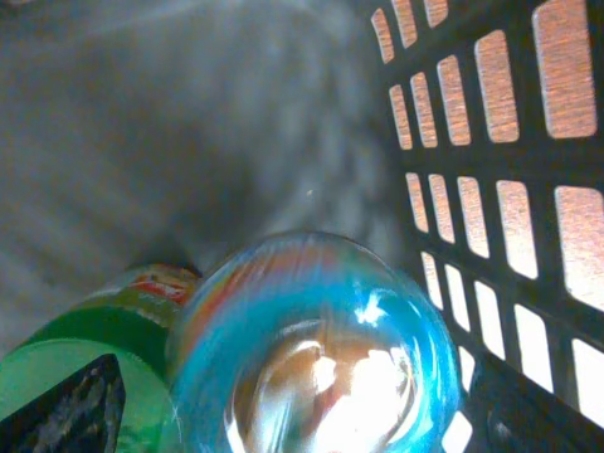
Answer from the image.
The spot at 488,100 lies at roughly 10.3 centimeters from the camera.
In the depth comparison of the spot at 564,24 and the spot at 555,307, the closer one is the spot at 564,24.
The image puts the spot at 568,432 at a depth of 6.1 centimeters.
